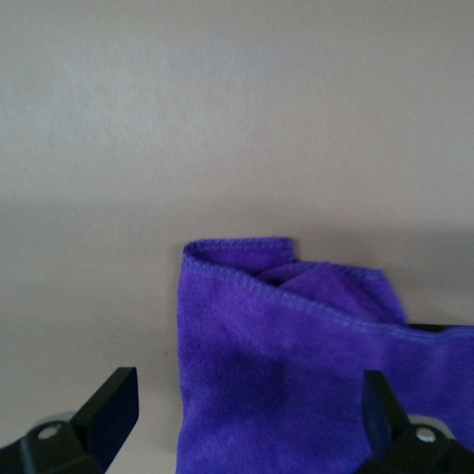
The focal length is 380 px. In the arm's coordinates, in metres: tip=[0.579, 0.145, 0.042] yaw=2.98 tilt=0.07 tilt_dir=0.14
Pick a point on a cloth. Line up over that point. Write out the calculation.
Cloth: pixel (281, 333)
Going straight down, the gripper lands at: (259, 356)
Error right in the picture ≈ 0.011 m
Error up in the picture ≈ 0.013 m
Picture right, in the arm's axes = (cos(yaw), sin(yaw)) = (cos(2.98), sin(2.98)) = (-0.987, 0.161)
Picture up, in the arm's axes = (-sin(yaw), cos(yaw)) = (-0.161, -0.987)
Move = error right × picture right + error up × picture up = 0.011 × (-0.987, 0.161) + 0.013 × (-0.161, -0.987) = (-0.013, -0.011) m
Goal = tip + move = (0.579, 0.145) + (-0.013, -0.011) = (0.566, 0.134) m
Length of the move = √((-0.013)² + (-0.011)²) = 0.017 m
Lined up already (within 0.02 m)? 0.017 < 0.02, so yes
